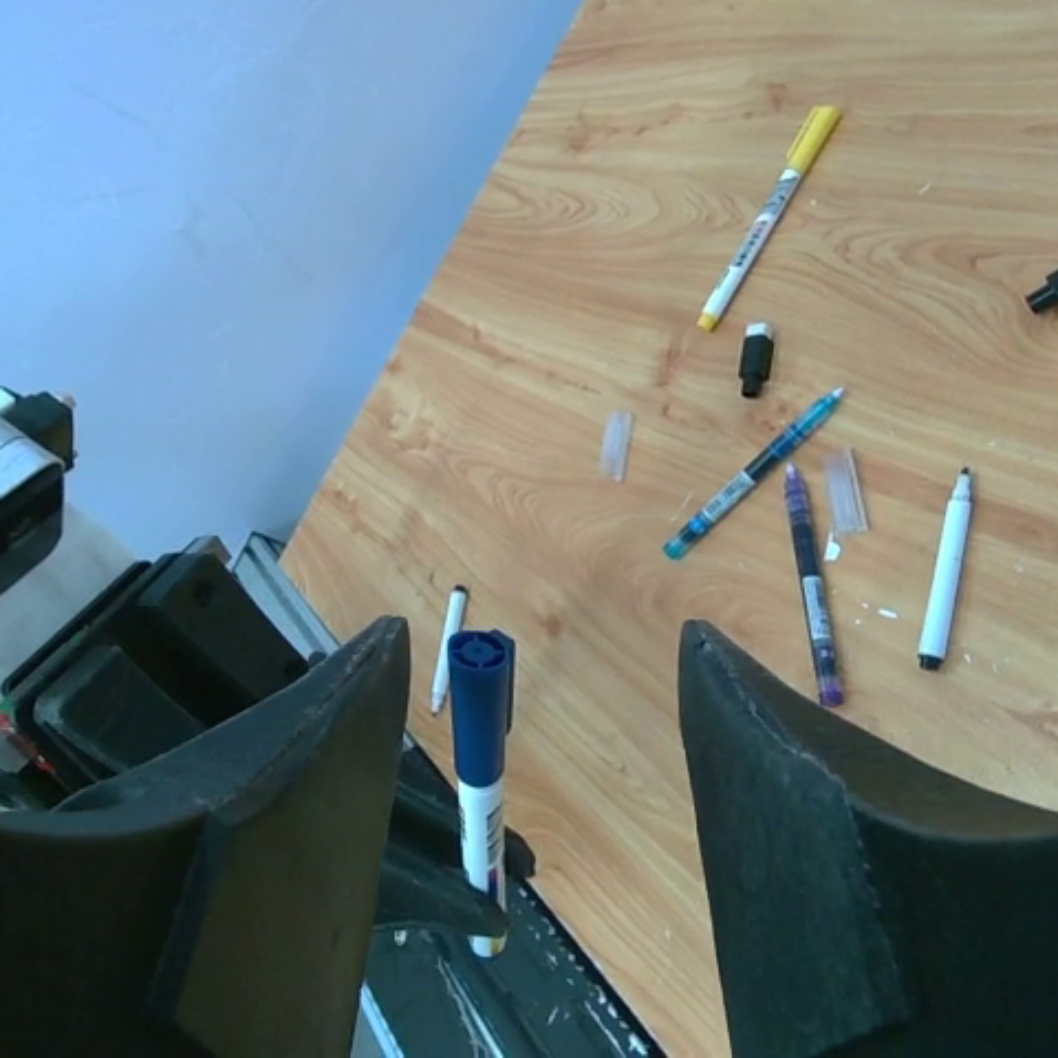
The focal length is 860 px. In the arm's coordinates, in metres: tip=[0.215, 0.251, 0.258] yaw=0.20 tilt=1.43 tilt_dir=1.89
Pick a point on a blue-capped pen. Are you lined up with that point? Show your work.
Blue-capped pen: at (479, 655)
Spot straight below the gripper: (977, 829)
Gap right in the picture ≈ -0.011 m
Gap up in the picture ≈ 0.001 m
Picture right, in the arm's axes = (cos(yaw), sin(yaw)) = (cos(0.20), sin(0.20)) = (0.980, 0.199)
Picture up, in the arm's axes = (-sin(yaw), cos(yaw)) = (-0.199, 0.980)
Move = gap right × picture right + gap up × picture up = -0.011 × (0.980, 0.199) + 0.001 × (-0.199, 0.980) = (-0.011, -0.001) m
Target = tip + move = (0.215, 0.251) + (-0.011, -0.001) = (0.204, 0.250) m
Length of the move = √((-0.011)² + (-0.001)²) = 0.011 m
Lined up (within 0.02 m)? 0.011 < 0.02, so yes
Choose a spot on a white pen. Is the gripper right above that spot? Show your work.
White pen: at (959, 508)
Spot straight below the gripper: (977, 829)
Gap right in the picture ≈ 0.026 m (measured parallel to the ground, though from here the point appears left of the landing spot)
Gap up in the picture ≈ 0.123 m
Picture right, in the arm's axes = (cos(yaw), sin(yaw)) = (cos(0.20), sin(0.20)) = (0.980, 0.199)
Picture up, in the arm's axes = (-sin(yaw), cos(yaw)) = (-0.199, 0.980)
Move = gap right × picture right + gap up × picture up = 0.026 × (0.980, 0.199) + 0.123 × (-0.199, 0.980) = (0.001, 0.126) m
Target = tip + move = (0.215, 0.251) + (0.001, 0.126) = (0.216, 0.377) m
Length of the move = √(0.001² + 0.126²) = 0.126 m
Lined up (within 0.02 m)? 0.126 ≥ 0.02, so no
